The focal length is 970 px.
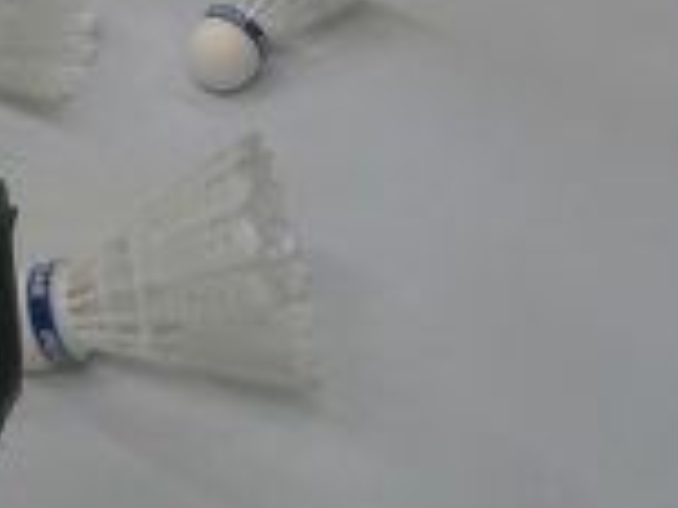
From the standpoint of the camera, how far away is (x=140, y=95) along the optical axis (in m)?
0.333

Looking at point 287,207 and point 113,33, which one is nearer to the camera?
point 287,207

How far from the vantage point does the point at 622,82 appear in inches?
13.90

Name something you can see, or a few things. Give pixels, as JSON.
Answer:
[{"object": "blue band", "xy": [42, 309]}]

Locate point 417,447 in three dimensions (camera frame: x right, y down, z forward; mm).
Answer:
(19, 47, 242)

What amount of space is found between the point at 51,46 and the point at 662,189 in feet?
0.679

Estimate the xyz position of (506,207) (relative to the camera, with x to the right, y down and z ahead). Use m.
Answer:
(0.052, -0.015, 0.304)

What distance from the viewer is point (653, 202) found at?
0.308 m

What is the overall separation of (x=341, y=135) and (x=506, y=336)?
95mm

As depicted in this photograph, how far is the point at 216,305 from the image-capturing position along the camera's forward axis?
0.716 feet

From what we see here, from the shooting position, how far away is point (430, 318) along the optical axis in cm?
27.1

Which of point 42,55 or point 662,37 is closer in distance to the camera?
point 42,55

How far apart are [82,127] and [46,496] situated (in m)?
0.136

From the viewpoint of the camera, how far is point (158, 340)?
9.01 inches

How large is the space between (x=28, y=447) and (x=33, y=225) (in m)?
0.077

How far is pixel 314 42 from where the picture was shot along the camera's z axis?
1.178 ft

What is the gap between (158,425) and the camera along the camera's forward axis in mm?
242

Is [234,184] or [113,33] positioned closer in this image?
[234,184]
